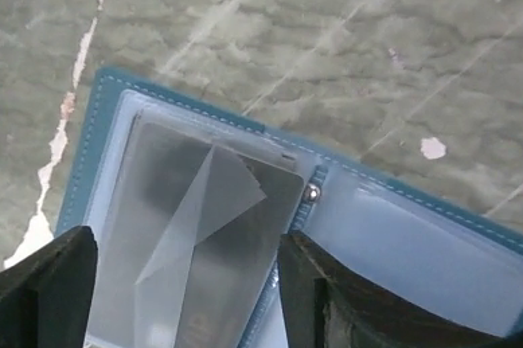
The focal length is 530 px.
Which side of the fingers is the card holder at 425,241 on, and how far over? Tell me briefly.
Estimate: 7.3 cm to the right.

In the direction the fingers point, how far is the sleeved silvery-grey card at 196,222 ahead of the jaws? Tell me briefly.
1.8 cm forward.

